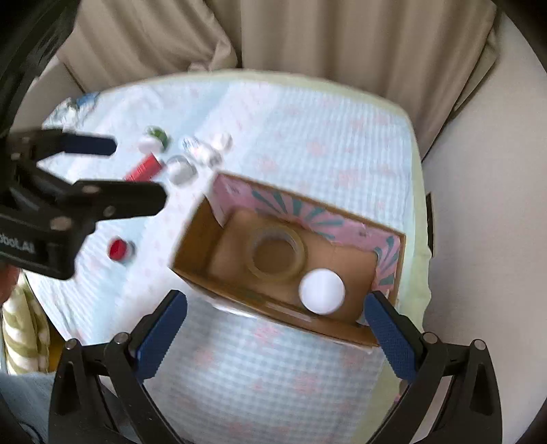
camera-to-cardboard box distance - 339 mm
camera-to-tape roll located at (276,232) distance - 345 mm
the tape roll located at (276,232) est. width - 99 mm
